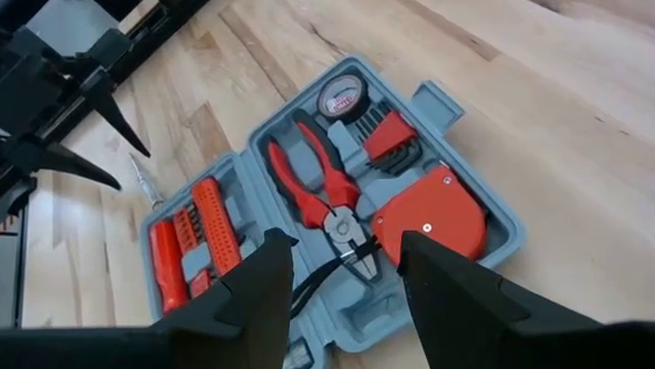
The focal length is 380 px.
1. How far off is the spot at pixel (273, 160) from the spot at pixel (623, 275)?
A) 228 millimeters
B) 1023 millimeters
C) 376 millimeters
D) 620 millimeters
A) 228 millimeters
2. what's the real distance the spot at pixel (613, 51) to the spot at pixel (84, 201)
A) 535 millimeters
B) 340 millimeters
A) 535 millimeters
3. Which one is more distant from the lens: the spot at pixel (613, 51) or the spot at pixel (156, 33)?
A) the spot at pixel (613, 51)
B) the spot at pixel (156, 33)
B) the spot at pixel (156, 33)
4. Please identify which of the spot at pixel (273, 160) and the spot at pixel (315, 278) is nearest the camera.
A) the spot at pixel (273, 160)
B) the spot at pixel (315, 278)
B) the spot at pixel (315, 278)
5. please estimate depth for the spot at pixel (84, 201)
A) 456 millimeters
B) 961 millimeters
A) 456 millimeters
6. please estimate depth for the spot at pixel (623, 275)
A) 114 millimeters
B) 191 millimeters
B) 191 millimeters
